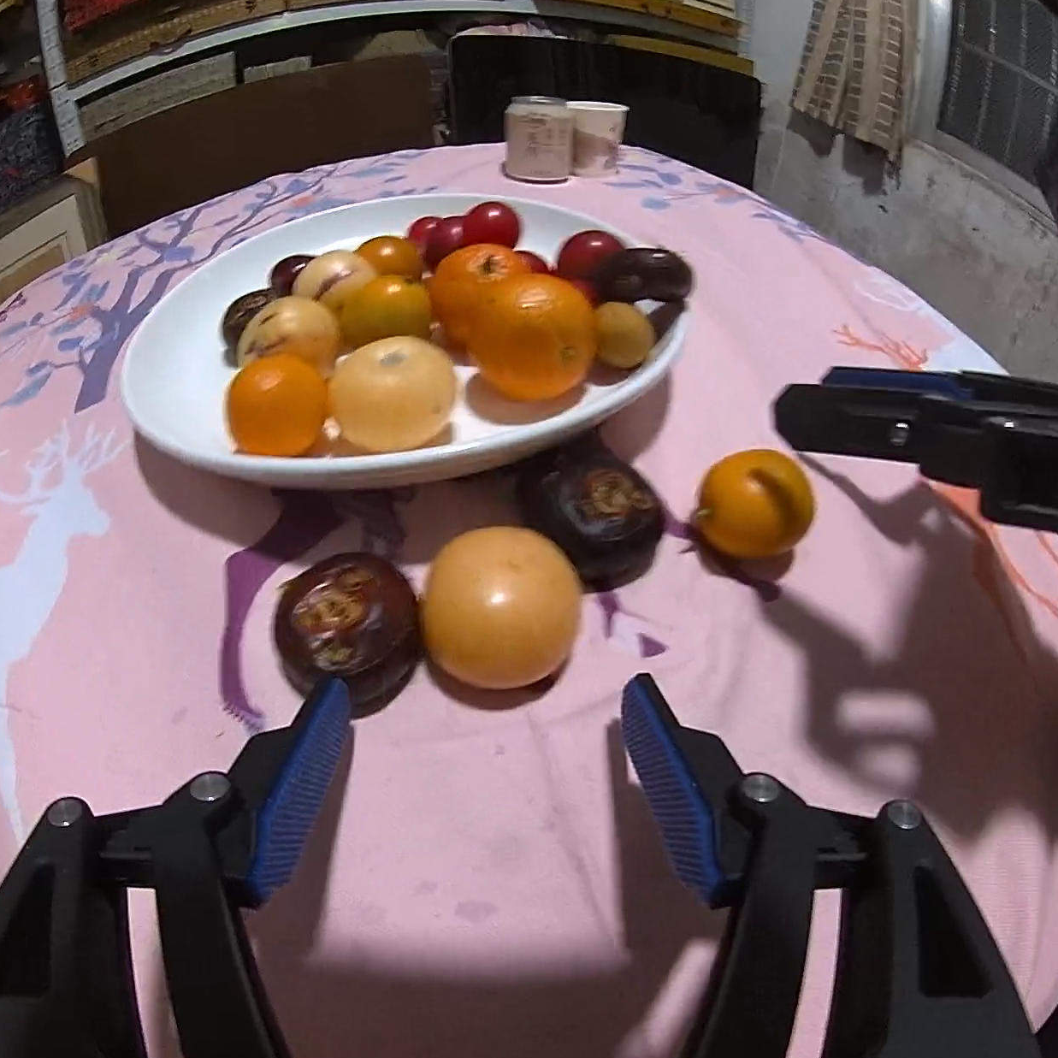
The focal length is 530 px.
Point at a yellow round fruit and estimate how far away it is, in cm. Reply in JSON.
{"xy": [393, 393], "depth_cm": 15.4}
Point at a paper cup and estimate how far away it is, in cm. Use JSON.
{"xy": [598, 122], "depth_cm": 38.5}
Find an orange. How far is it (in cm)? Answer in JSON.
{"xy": [754, 509], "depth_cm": 14.3}
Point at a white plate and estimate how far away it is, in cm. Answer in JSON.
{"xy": [174, 374], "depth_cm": 20.0}
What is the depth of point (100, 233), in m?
0.80
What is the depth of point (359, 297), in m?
0.18
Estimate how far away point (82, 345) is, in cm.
26.3
